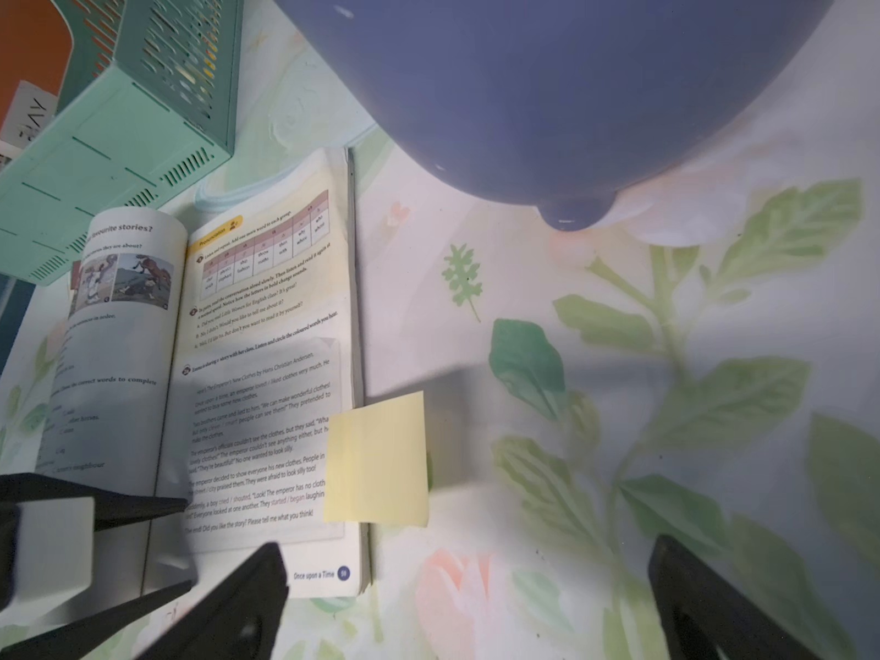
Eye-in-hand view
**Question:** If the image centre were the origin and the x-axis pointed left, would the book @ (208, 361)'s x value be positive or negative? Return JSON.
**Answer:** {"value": "positive"}

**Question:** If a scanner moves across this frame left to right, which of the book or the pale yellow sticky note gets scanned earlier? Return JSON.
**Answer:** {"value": "the book"}

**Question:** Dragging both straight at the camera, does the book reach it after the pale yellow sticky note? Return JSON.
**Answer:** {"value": "yes"}

